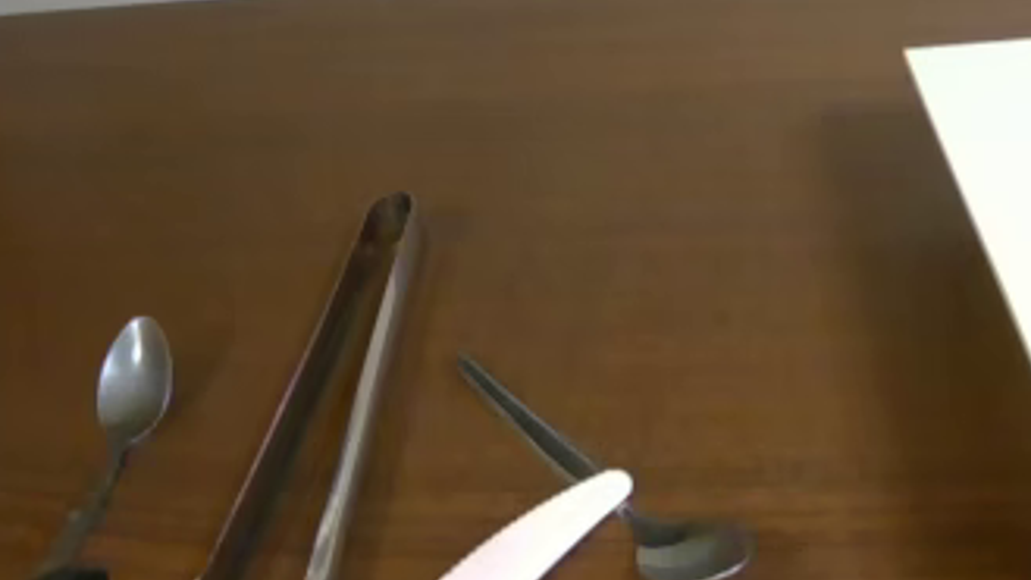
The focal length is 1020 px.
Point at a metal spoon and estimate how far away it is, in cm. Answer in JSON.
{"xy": [139, 368], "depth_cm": 34.6}
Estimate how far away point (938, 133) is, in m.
0.340
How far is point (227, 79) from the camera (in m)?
0.550
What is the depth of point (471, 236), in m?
0.411
